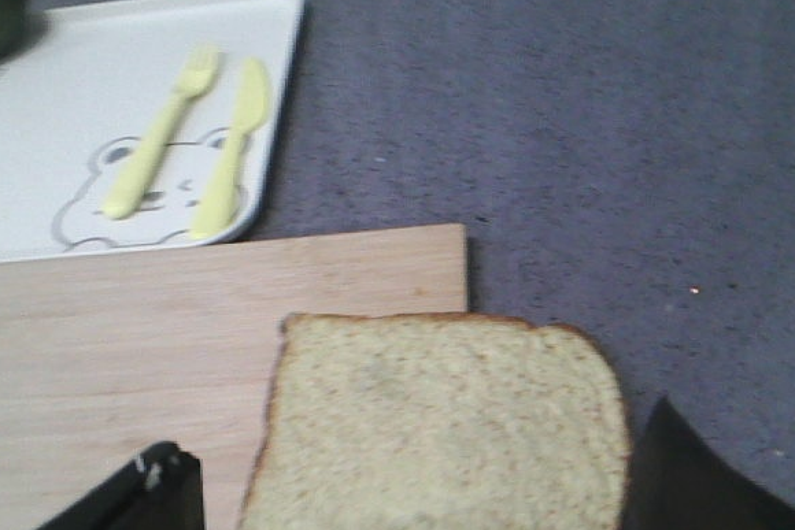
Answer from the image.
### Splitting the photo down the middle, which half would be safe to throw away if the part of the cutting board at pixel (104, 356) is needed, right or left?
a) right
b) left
a) right

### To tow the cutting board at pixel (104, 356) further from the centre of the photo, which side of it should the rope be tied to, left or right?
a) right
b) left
b) left

